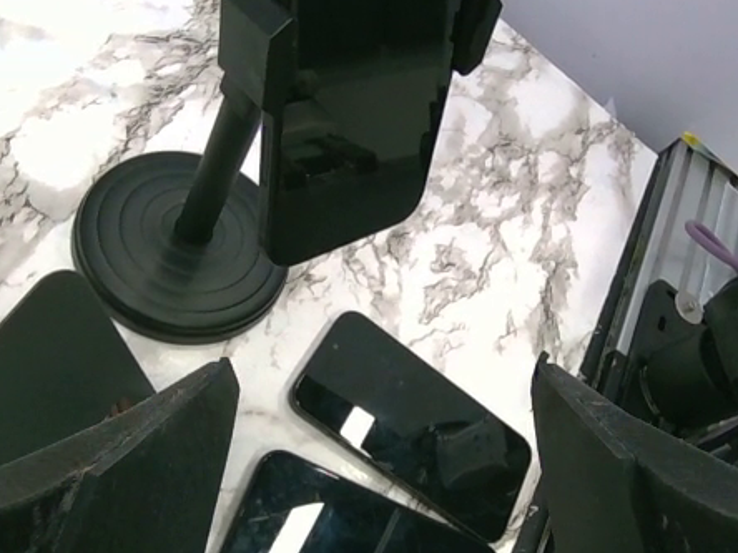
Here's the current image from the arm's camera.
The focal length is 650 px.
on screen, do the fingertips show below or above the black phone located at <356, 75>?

Below.

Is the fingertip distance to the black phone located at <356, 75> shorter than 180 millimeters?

Yes.

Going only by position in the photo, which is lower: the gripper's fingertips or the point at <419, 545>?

The point at <419, 545>.

